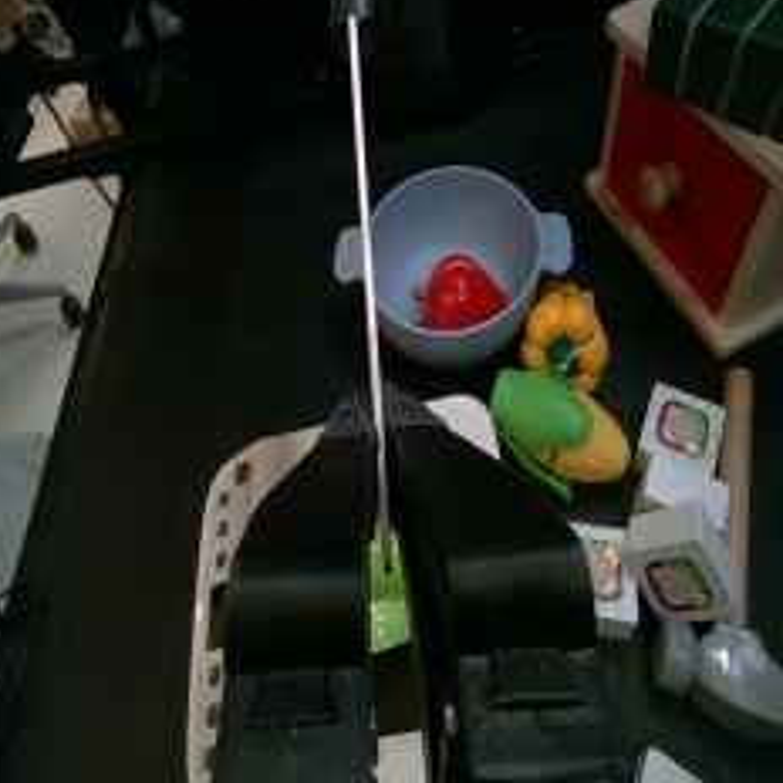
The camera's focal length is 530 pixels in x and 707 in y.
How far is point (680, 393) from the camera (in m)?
0.302
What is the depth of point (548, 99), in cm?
49.7
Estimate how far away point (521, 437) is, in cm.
29.8
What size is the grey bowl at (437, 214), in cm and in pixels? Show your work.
True size ≈ 11.9 cm
Edge pixels: (392, 340), (512, 185)
Apparent size = √((512 - 392)² + (340 - 185)²) = 196 px
